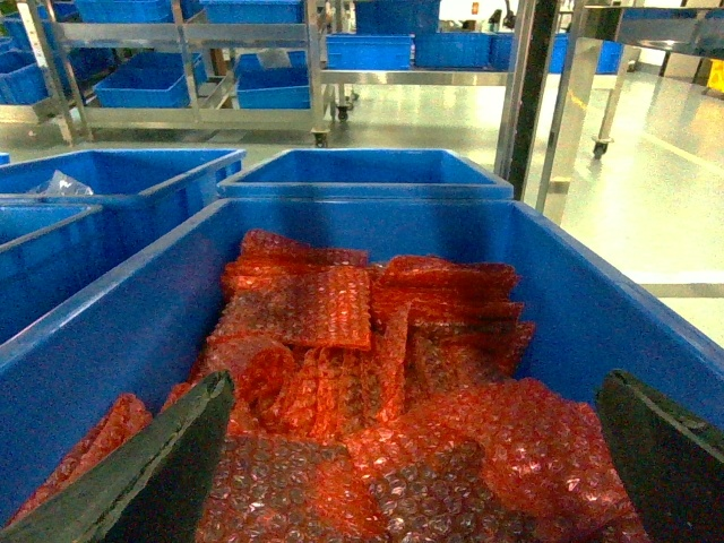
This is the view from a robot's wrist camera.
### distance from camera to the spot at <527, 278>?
44.1 cm

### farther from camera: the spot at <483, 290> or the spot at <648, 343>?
the spot at <483, 290>

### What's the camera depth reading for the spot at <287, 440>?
26.2 cm

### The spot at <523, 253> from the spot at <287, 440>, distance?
31.0 cm

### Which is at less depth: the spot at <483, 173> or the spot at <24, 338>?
the spot at <24, 338>

